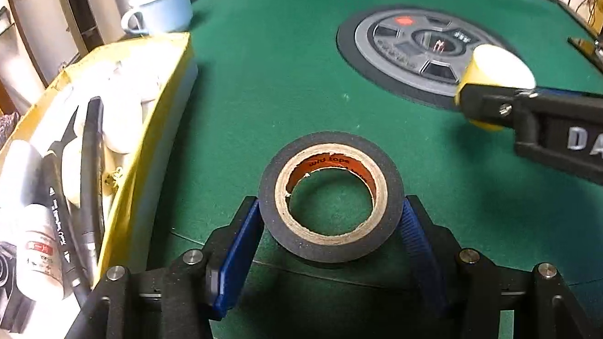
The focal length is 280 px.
Q1. If this image were displayed mirrored, would the cup show up on the right or left half?
A1. Right.

Q2. Would pulling the cup to the right bring it closer to the centre of the photo?
A2. Yes.

Q3. If you ran a tape measure from the lens to each object, which of the black tape roll or the cup would give the smaller reading?
A3. The black tape roll.

Q4. Reading the photo row by row from the bottom, which of the black tape roll or the cup would you reach first?
A4. The black tape roll.

